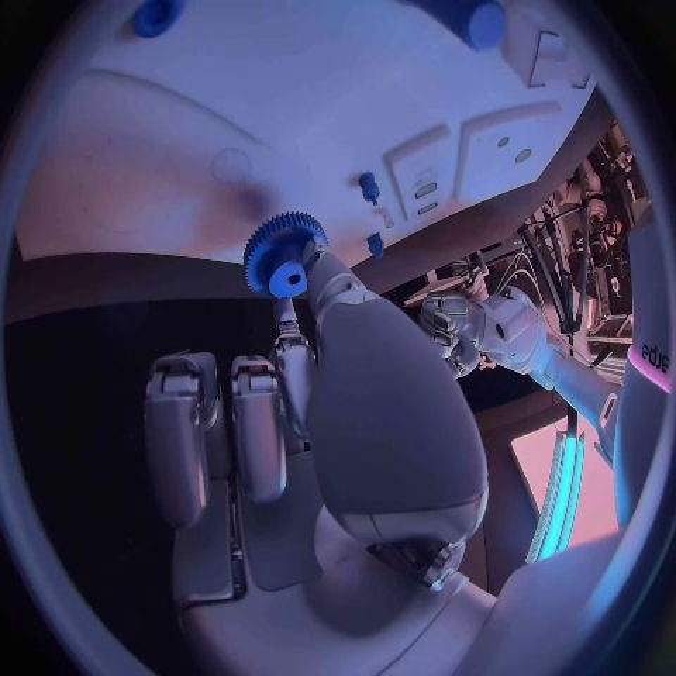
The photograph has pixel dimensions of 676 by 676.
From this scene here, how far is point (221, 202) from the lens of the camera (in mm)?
104

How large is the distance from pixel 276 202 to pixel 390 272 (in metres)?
0.39

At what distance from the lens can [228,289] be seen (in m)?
0.24

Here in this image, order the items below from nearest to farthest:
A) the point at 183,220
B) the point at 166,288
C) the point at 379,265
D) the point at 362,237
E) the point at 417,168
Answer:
the point at 183,220 → the point at 417,168 → the point at 166,288 → the point at 362,237 → the point at 379,265

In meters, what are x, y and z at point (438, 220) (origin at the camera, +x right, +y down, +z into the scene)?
(0.159, -0.142, 0.239)

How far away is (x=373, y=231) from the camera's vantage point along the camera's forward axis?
0.743 ft

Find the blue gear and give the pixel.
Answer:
[283,255]

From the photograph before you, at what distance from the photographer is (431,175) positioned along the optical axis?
13.1 centimetres

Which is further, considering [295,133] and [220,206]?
[220,206]

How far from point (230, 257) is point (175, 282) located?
76 millimetres

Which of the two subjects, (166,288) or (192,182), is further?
(166,288)

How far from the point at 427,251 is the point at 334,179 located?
0.34m

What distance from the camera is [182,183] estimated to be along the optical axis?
75mm

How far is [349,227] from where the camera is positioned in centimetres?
20.0

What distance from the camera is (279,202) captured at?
0.13 metres

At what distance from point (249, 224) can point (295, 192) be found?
44 millimetres

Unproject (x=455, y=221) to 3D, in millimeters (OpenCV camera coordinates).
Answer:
(211, -160, 263)

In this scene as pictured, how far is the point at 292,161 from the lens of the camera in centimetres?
9.9
